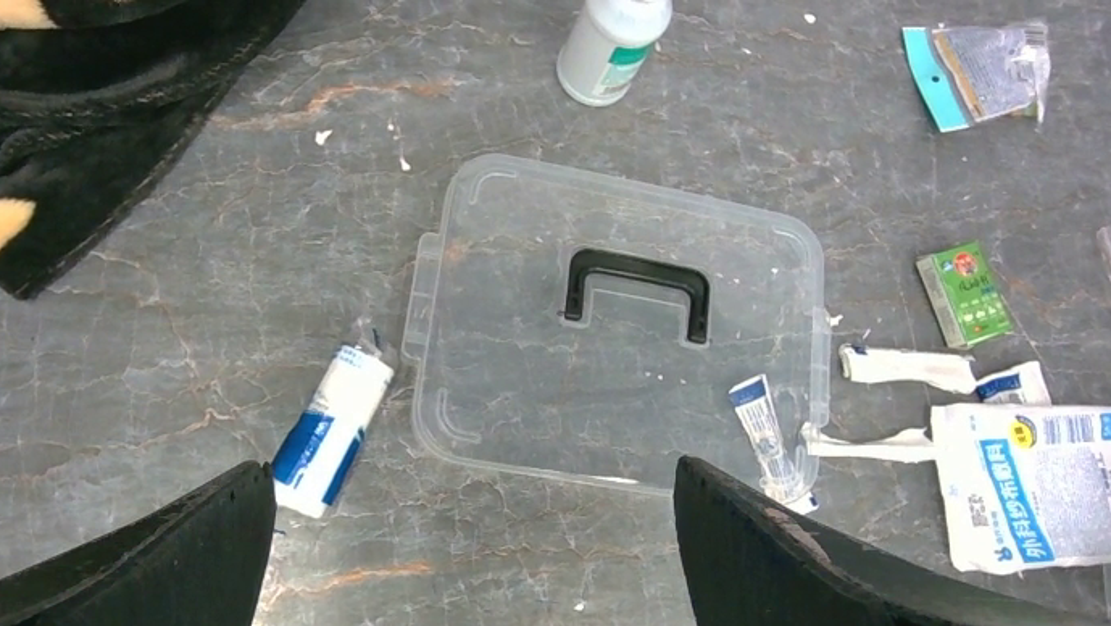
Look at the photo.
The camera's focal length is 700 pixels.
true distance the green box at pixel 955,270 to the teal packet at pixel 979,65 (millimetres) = 149
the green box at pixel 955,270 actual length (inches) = 2
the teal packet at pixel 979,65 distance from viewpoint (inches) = 18
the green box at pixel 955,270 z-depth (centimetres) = 41
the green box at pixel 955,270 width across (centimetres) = 4
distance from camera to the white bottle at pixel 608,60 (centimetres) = 37
